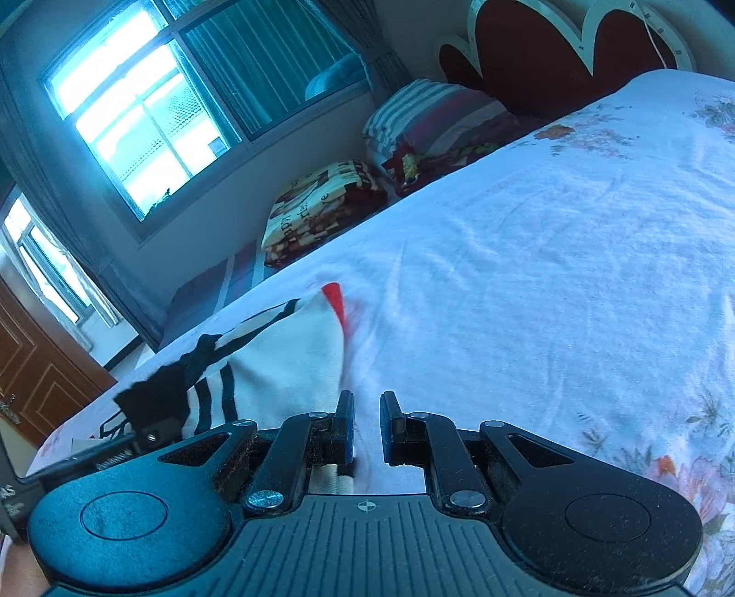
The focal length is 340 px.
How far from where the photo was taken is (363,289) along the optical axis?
340 millimetres

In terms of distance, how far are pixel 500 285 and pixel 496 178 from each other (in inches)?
8.04

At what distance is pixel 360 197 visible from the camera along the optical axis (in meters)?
1.159

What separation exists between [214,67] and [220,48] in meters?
0.134

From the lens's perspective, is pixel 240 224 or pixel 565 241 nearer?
pixel 565 241

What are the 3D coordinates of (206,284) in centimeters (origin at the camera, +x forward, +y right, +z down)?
(160.5, -82.1, -17.0)

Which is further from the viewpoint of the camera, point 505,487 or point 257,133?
point 257,133

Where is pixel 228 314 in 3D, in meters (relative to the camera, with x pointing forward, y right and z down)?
(0.454, -0.197, -0.005)

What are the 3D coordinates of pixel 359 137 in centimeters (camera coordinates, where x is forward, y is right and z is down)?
(163.8, -4.0, -95.6)

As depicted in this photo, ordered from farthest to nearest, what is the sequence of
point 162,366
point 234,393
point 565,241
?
point 162,366
point 234,393
point 565,241

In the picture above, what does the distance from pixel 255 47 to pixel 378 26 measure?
0.690 metres

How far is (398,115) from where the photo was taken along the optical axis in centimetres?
123.2

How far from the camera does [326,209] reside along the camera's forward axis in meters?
1.166

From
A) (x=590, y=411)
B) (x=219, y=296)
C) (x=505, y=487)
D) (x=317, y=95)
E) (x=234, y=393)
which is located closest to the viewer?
(x=505, y=487)

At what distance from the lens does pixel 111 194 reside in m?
1.455

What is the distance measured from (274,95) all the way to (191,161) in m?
0.624

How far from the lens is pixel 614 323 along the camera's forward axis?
17.5 centimetres

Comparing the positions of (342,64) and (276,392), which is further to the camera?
(342,64)

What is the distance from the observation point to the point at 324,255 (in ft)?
1.460

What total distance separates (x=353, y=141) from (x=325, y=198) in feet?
2.348

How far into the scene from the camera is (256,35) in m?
1.342

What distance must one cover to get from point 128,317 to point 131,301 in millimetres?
113

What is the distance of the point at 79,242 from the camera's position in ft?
4.410
